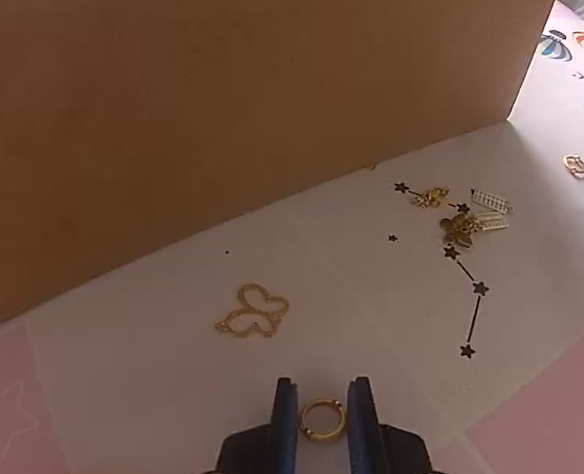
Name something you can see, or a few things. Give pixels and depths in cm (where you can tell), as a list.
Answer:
- open cardboard box [127, 100]: 10.6 cm
- small gold ring [320, 420]
- gold butterfly outline charm [253, 311]: 14.0 cm

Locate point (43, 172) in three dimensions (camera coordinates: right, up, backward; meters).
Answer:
(-0.061, 0.017, -0.106)

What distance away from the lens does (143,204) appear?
134 mm

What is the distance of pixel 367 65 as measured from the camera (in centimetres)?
13.9

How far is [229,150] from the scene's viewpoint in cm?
13.7

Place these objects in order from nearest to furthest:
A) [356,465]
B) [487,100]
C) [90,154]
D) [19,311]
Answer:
[356,465], [90,154], [19,311], [487,100]

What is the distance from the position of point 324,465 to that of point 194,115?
96 mm

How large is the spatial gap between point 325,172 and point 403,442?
10.5cm

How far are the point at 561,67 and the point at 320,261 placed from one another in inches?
9.22

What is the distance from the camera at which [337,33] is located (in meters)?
0.123

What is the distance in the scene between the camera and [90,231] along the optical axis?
130mm

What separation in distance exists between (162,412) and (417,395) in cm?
7.0

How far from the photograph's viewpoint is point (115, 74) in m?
0.099

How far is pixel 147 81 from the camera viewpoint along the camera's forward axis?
105 mm

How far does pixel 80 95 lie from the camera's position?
9.7 cm

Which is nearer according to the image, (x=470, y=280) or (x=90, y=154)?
(x=90, y=154)

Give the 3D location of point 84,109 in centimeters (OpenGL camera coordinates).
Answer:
(-4.8, 3.0, -10.0)

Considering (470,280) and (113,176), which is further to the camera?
(470,280)
